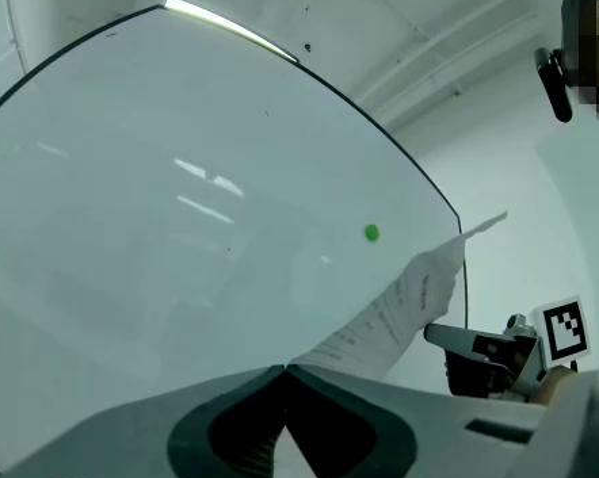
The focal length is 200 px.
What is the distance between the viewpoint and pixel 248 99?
32.1 cm

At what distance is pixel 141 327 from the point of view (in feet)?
0.500

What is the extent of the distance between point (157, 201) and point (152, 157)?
0.061 meters

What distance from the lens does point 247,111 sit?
30.9 cm

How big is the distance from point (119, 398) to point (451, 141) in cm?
234.5

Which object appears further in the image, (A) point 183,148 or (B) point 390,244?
(B) point 390,244

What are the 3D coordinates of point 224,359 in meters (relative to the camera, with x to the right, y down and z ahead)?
(-0.078, 0.126, 0.182)

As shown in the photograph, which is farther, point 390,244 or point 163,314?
point 390,244

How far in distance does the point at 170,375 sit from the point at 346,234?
1.001ft

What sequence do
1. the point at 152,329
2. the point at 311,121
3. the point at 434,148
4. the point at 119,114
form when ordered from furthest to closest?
the point at 434,148, the point at 311,121, the point at 119,114, the point at 152,329

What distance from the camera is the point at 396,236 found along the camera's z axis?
41.7 centimetres

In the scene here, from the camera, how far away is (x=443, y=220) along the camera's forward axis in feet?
2.056

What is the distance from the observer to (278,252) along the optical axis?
0.839 feet

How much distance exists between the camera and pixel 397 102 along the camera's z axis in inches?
73.62

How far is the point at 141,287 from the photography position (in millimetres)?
164

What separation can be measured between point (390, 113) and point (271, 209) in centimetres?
236.9

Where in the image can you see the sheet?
(405, 306)

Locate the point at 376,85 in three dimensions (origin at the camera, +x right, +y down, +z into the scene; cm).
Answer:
(78.8, -155.9, 182.6)
